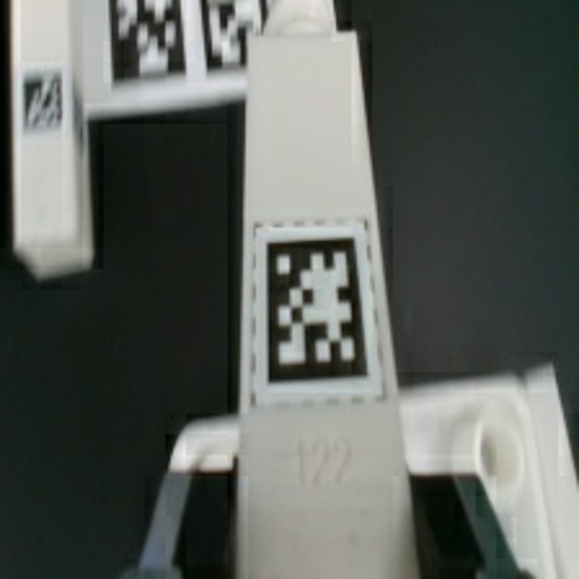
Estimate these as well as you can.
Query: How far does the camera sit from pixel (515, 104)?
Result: 318 mm
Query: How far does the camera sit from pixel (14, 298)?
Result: 238 mm
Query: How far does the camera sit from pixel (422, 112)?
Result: 304 mm
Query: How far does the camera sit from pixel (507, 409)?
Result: 258 mm
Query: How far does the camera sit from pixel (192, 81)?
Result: 280 mm
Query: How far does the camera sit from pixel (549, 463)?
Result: 249 mm
